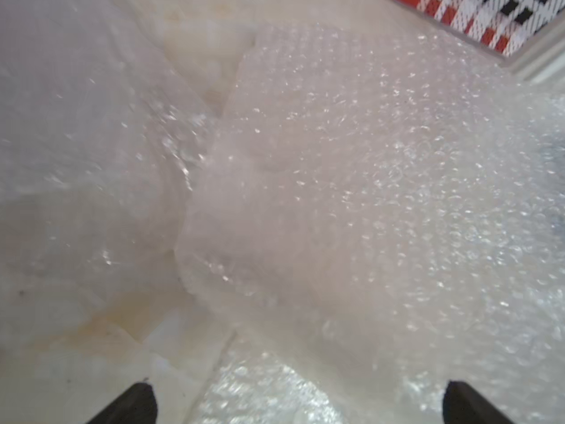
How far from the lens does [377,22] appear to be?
0.373m

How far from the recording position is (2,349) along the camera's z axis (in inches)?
6.30

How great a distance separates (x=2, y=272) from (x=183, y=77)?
17.0 centimetres

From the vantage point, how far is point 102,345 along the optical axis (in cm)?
17.3

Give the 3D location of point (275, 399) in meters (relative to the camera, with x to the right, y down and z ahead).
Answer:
(-0.004, 0.114, 0.189)

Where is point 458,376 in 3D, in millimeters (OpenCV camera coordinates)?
(128, 112, 207)

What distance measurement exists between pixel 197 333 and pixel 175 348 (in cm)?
1.5

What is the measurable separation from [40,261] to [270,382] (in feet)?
0.501

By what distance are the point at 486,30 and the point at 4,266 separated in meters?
0.644

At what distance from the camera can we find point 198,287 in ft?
0.654

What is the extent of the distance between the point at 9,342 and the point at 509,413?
313 millimetres

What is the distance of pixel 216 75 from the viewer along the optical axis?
0.262 m

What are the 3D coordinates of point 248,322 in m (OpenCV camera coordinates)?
(-0.022, 0.070, 0.201)

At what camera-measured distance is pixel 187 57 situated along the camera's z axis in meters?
0.259

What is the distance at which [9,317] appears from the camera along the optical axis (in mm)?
165

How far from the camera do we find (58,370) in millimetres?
164

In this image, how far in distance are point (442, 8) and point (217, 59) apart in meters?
0.394

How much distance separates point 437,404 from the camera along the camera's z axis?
20.6 cm
